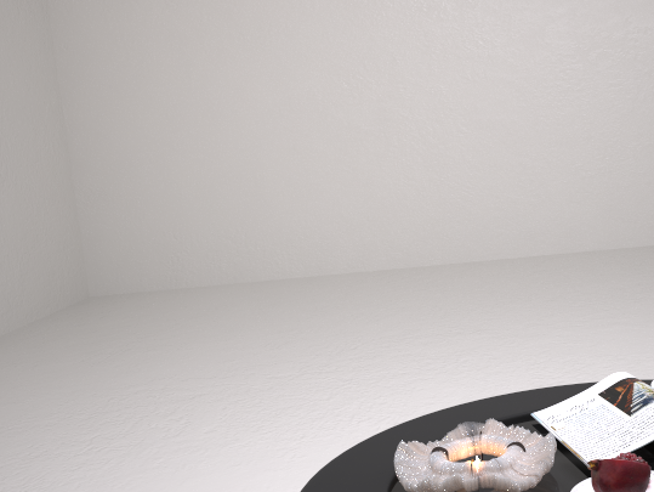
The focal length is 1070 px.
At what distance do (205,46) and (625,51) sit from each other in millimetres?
2542

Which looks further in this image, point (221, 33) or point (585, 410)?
point (221, 33)

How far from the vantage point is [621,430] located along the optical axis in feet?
5.61

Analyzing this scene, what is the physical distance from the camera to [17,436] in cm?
402

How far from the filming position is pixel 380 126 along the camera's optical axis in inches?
254

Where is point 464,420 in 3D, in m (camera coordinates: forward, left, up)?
(1.95, -0.25, -0.31)

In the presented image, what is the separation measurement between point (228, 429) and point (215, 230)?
126 inches

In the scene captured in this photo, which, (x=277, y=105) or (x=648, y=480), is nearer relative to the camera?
(x=648, y=480)

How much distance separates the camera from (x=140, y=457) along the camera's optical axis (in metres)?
3.56

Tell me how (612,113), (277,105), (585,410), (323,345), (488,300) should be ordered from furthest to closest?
1. (277,105)
2. (612,113)
3. (488,300)
4. (323,345)
5. (585,410)

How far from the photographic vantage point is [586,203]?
6.22 m

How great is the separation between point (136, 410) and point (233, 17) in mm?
3142

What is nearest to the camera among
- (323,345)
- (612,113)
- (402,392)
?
(402,392)

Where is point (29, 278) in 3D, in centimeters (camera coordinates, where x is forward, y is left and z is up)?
(644, 169, -18)

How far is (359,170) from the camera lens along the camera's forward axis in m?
6.54

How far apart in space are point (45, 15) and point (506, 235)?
10.4 feet

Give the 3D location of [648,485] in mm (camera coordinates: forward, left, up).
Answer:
(1538, -465, -347)

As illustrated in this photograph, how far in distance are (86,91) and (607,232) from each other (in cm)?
333

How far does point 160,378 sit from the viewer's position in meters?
4.60

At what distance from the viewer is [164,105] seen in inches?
267

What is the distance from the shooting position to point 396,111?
21.1ft

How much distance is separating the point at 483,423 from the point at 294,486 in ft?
4.16

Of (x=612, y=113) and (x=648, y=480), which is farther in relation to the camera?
(x=612, y=113)
